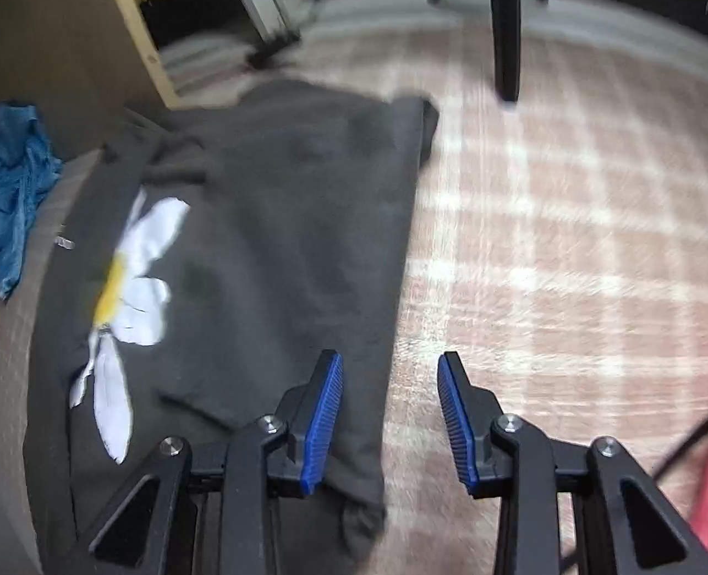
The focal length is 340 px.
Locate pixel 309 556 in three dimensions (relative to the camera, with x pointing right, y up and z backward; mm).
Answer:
(-24, -124, -119)

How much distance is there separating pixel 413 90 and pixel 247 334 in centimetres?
18.7

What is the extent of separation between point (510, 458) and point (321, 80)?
0.271 meters

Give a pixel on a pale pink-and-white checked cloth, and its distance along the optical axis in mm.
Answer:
(581, 246), 139 mm

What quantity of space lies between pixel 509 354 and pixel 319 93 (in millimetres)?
206

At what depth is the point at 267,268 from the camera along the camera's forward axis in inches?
6.77

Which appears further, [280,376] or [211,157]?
[211,157]

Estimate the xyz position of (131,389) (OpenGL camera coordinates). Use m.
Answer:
(-0.136, -0.063, -0.167)

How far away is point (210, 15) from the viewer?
0.975 ft

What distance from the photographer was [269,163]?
195 mm

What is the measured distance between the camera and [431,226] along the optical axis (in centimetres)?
16.6

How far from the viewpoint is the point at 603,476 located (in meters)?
0.049

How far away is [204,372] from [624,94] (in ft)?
1.074

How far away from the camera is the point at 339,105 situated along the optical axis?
200 millimetres

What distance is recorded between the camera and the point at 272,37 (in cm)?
26.0

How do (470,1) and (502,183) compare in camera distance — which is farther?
(470,1)

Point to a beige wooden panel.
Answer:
[53,32]

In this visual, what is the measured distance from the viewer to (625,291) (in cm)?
12.5
